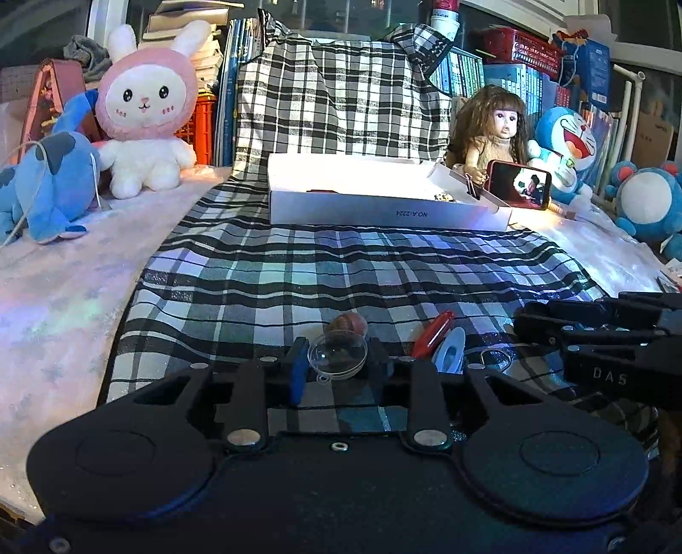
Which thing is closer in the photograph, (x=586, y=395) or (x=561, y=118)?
(x=586, y=395)

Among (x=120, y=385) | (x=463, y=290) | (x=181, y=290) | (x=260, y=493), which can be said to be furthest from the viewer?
(x=463, y=290)

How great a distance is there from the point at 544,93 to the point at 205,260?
86.1 cm

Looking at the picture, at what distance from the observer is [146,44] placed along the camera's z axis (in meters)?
0.410

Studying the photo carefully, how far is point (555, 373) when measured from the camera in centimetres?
16.5

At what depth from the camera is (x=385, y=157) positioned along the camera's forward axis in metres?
0.541

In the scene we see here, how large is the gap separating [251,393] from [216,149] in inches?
22.28

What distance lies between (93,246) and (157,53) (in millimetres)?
302

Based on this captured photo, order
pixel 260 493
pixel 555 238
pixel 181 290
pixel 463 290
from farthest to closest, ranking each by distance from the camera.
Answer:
pixel 555 238 → pixel 463 290 → pixel 181 290 → pixel 260 493

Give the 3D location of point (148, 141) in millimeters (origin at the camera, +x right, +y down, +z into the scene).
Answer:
(-288, -191, 392)

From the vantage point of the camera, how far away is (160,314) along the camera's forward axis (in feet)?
0.570

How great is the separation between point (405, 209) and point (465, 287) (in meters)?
0.123

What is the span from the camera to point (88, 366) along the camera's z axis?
0.136 metres

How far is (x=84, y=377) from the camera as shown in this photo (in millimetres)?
128

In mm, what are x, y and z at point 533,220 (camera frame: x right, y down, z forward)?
(318, -78, 448)

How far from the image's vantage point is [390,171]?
1.735ft

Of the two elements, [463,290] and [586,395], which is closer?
[586,395]

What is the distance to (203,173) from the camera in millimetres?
502

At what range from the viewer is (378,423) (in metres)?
0.136

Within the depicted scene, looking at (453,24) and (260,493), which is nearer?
(260,493)

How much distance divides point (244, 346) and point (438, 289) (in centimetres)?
14.9

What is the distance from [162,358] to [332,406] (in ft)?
0.296

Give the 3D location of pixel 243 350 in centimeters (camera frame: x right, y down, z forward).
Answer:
(-5.3, 4.6, 16.8)
